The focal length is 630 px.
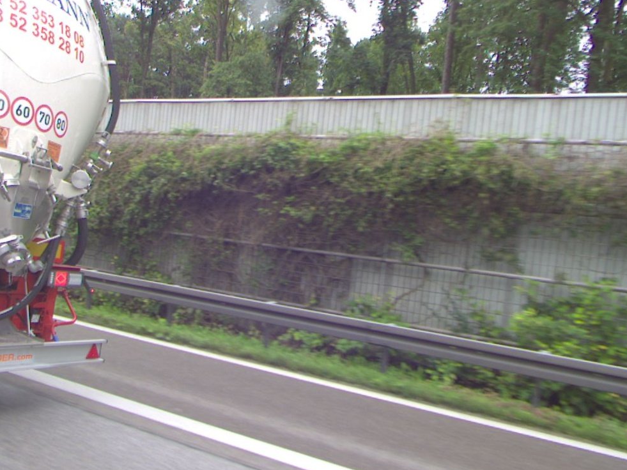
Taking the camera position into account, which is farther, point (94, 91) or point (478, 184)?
point (478, 184)

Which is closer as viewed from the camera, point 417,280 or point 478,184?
point 478,184

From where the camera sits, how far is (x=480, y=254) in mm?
10591

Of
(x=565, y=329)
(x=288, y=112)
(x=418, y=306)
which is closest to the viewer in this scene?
(x=565, y=329)

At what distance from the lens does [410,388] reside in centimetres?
826

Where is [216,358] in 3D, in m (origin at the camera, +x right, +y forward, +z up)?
(-1.36, 8.62, -1.65)

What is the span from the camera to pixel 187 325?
1183 cm

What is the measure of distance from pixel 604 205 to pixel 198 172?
6983 millimetres

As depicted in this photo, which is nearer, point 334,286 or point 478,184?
point 478,184

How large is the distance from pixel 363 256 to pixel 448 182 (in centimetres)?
197

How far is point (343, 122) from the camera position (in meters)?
11.8

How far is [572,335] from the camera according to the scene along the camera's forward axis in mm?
9752

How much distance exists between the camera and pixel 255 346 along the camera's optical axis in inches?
385

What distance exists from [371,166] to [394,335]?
2997mm

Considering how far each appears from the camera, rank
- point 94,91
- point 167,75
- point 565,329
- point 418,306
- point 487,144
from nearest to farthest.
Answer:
point 94,91 < point 167,75 < point 565,329 < point 487,144 < point 418,306

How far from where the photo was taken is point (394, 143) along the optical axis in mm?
10596

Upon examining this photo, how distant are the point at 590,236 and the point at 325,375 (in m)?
4.53

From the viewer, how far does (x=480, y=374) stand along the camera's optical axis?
997cm

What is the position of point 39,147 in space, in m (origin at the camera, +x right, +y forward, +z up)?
(-1.63, 3.60, 0.50)

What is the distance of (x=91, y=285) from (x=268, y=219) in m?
7.92

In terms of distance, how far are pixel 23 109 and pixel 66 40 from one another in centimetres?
48

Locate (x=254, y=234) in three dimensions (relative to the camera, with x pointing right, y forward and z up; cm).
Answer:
(-117, 1214, 1)

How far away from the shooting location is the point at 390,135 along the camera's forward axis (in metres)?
11.0
